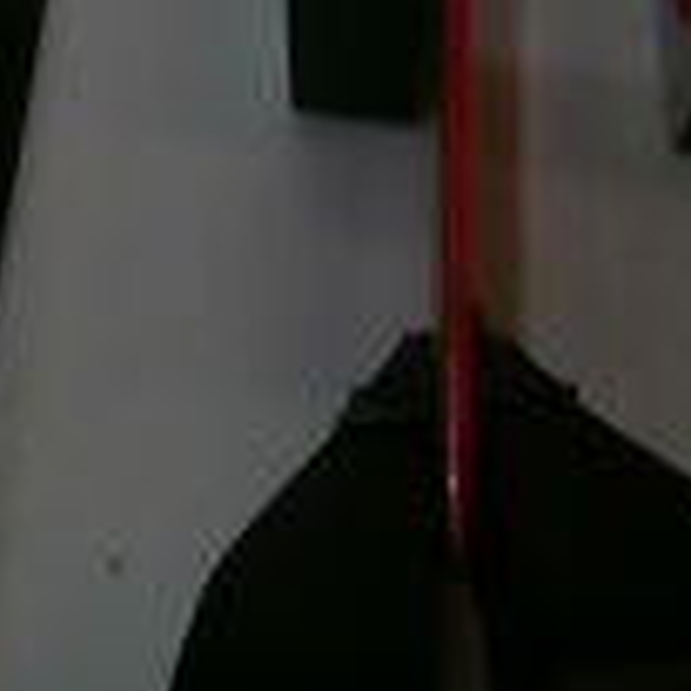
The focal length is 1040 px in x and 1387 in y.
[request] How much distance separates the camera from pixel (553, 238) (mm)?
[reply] Close to 148 millimeters.
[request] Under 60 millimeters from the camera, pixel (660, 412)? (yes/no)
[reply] no
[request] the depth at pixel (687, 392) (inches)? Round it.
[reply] I'd say 6 inches.
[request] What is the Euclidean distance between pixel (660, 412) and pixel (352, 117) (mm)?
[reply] Just about 54 millimeters.
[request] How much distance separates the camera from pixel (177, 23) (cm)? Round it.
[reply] It's 16 centimeters away.
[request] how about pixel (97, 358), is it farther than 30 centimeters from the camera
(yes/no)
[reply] no
